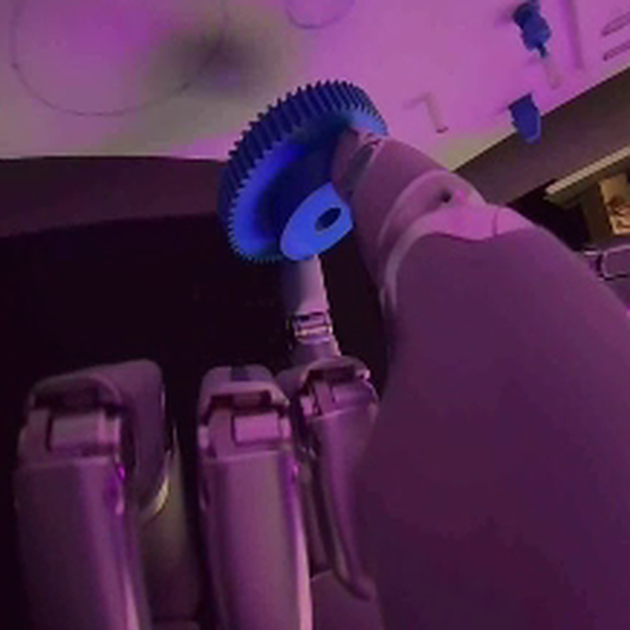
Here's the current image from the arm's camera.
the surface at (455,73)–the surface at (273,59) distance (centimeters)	10
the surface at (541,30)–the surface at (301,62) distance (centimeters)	11
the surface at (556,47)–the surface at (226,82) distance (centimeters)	18
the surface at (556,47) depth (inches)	7
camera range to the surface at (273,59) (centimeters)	13
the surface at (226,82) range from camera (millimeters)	138
